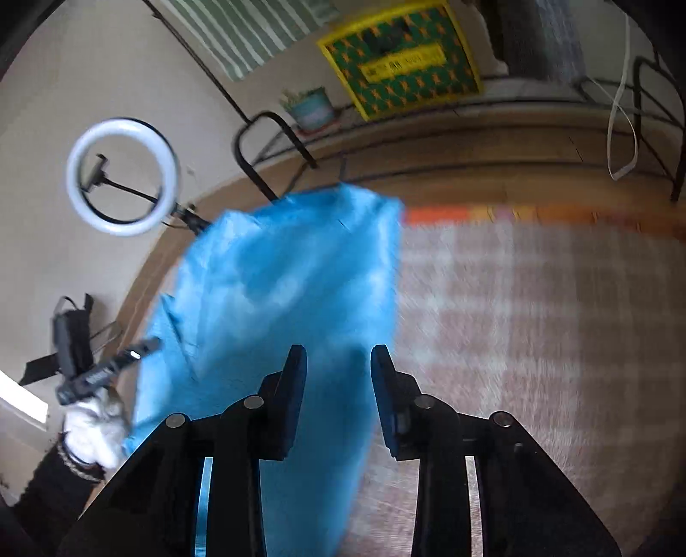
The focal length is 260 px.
By my estimate, the point at (545, 419) is 9.5 cm from the camera.
Measured from the camera, the point at (244, 129) is 78.0 cm away.
The point at (485, 407) lies at roughly 11.8 cm from the camera.
By my estimate, the point at (558, 376) is 10.2 cm from the camera.
Between the point at (530, 245) and the point at (259, 435), the one more in the foreground is the point at (259, 435).
The distance between the camera and the point at (496, 417) comes out to 6.4 cm.
